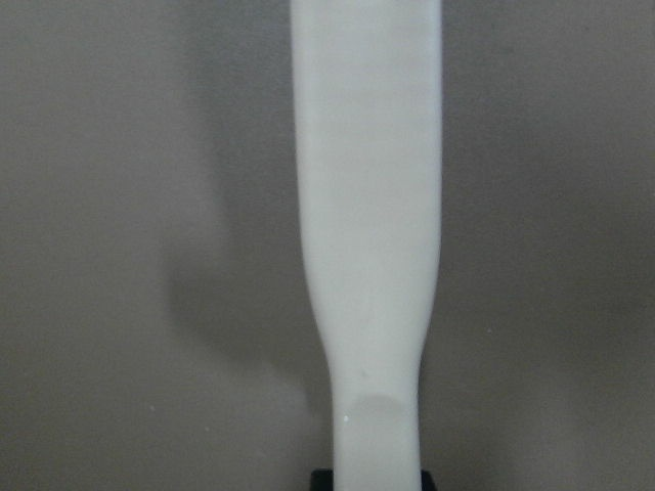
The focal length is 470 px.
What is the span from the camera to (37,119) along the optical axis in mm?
196

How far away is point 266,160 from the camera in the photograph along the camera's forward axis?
0.634ft

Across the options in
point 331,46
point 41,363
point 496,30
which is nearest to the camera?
point 331,46

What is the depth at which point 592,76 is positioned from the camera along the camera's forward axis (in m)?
0.185

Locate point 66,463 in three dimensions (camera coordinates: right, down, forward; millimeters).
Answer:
(-116, 98, 209)

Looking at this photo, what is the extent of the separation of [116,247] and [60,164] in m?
0.041

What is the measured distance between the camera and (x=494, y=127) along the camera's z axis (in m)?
0.188

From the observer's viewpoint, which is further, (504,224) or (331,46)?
(504,224)

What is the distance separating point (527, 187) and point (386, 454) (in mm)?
118

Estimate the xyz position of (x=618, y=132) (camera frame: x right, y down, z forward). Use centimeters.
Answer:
(11.4, -4.4, 18.6)

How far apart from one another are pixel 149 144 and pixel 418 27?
0.397 feet

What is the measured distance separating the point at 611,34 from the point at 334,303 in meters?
0.155

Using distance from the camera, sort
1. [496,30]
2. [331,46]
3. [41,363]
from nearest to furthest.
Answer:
[331,46]
[496,30]
[41,363]

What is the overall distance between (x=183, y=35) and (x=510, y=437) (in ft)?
0.699

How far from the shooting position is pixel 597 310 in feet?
0.632

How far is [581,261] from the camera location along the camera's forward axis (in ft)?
0.627

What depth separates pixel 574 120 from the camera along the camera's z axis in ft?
0.612

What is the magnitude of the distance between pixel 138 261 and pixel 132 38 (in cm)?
9.1

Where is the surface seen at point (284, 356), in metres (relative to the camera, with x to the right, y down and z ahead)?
(-0.019, 0.048, 0.200)

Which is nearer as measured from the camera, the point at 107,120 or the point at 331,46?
the point at 331,46

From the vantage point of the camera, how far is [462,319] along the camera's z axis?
7.68 inches

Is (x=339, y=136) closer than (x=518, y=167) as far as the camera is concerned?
Yes

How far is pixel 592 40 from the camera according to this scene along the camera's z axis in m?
0.184
